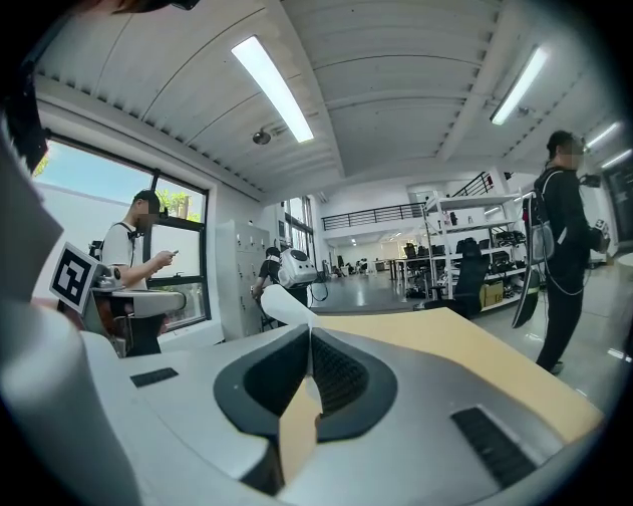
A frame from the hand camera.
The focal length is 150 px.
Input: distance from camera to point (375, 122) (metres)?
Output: 1.54
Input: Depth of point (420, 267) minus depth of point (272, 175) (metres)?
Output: 1.43
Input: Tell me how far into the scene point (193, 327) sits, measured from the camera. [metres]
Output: 1.61
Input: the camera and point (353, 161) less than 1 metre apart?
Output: no
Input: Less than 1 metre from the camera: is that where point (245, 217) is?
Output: no
